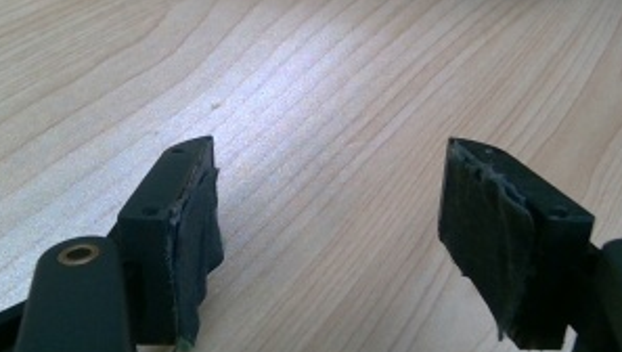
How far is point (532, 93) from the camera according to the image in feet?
0.579

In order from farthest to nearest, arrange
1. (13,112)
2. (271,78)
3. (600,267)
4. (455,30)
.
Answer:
(455,30) > (271,78) > (13,112) > (600,267)

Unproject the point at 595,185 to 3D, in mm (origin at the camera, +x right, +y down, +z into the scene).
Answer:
(102, 3, 169)

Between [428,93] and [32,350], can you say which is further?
[428,93]

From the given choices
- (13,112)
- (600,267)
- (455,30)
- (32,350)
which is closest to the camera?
(32,350)

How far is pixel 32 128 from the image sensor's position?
11.7 cm

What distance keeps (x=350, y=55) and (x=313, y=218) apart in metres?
0.061

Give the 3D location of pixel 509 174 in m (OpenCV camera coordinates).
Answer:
(0.035, 0.000, 0.083)

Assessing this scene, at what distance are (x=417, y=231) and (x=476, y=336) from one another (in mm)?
34

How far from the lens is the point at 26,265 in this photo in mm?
106

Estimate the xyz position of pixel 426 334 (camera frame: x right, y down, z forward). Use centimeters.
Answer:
(3.2, 4.4, 13.0)

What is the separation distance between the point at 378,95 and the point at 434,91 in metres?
0.023

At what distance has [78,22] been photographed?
0.433 ft

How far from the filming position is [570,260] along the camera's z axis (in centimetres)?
7.3

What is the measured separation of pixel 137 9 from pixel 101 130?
4.4cm

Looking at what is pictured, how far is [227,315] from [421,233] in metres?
0.063

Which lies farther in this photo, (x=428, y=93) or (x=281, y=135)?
(x=428, y=93)

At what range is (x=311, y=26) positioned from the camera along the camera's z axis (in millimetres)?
157

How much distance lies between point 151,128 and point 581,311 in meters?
0.109

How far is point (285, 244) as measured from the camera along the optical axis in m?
0.127

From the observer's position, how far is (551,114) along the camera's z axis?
0.175m

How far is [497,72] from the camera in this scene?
175 mm
